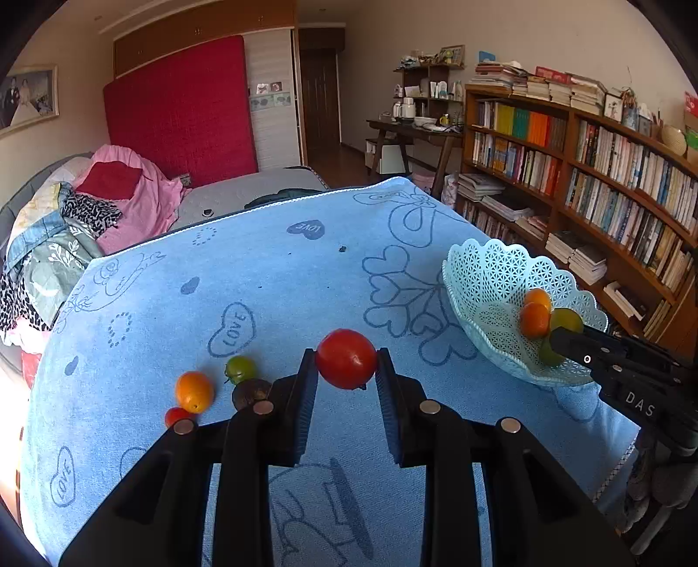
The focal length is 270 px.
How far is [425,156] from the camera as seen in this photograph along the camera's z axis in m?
2.389

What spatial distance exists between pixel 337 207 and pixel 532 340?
41.3 cm

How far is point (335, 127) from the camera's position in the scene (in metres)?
4.780

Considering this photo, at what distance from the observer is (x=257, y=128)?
8.721 ft

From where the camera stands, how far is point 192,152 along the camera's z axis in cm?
231.0

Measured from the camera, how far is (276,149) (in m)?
2.914

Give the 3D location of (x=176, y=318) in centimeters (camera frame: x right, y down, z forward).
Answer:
(-21.8, 4.0, 29.5)

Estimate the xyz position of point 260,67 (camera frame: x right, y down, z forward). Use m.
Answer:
(-1.000, -2.572, 2.227)

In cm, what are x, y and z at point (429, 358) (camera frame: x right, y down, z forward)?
(8.1, 6.8, 24.5)

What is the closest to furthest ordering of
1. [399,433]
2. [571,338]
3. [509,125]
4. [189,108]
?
[399,433]
[571,338]
[509,125]
[189,108]

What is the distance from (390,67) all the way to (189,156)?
101.99 inches

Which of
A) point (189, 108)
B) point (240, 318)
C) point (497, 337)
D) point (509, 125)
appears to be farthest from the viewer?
point (189, 108)

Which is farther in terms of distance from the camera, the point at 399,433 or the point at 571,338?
the point at 571,338

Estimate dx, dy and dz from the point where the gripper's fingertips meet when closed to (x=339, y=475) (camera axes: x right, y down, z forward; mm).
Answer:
(-5, 107, 37)

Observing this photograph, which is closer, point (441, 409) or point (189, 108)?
point (441, 409)

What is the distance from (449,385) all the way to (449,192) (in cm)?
187.7

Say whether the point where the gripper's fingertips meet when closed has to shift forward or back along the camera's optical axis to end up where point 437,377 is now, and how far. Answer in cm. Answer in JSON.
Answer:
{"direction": "forward", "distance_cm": 9.7}

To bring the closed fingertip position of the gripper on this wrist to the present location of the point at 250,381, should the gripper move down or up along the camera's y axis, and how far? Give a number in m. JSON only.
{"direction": "down", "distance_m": 0.045}

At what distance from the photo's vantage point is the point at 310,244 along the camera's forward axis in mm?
410

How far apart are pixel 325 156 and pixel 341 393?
14.616 feet

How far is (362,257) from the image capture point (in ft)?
1.234

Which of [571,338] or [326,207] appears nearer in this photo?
[571,338]

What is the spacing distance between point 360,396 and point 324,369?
0.130 meters

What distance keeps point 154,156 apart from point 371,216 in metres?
3.080

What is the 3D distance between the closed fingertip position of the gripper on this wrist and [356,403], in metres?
0.108

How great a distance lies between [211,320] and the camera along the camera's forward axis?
0.293 metres

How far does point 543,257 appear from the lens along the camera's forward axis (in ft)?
0.929
